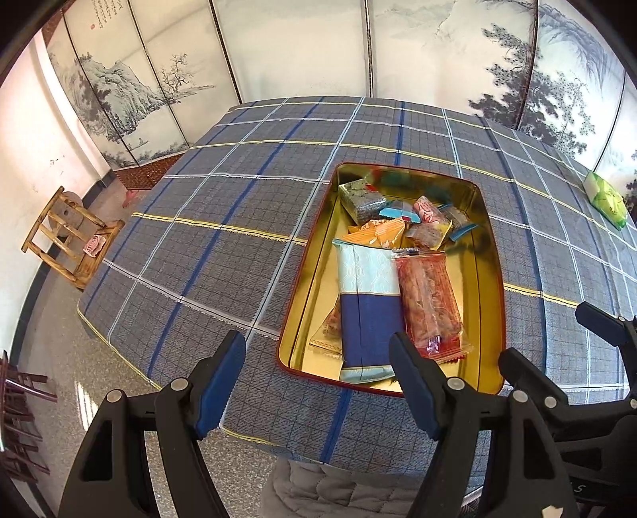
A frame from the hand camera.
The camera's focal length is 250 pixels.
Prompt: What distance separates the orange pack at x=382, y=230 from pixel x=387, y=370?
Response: In the real scene, the orange pack at x=382, y=230 and pixel x=387, y=370 are separated by 0.129 m, point to point.

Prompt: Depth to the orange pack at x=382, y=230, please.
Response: From the viewpoint of this photo, the orange pack at x=382, y=230 is 0.229 m away.

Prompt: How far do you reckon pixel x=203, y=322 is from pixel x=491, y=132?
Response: distance from pixel x=203, y=322 to pixel x=491, y=132 is roughly 0.659 m

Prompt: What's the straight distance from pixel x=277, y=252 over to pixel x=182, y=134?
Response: Measured point to point, pixel x=277, y=252 and pixel x=182, y=134 are 1.243 m apart.

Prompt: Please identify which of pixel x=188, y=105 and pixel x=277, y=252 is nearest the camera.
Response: Depth-wise, of pixel x=188, y=105 and pixel x=277, y=252, the nearer is pixel x=277, y=252.

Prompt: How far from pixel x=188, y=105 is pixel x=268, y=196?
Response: Pixel x=268, y=196 and pixel x=188, y=105 are 0.998 m apart.

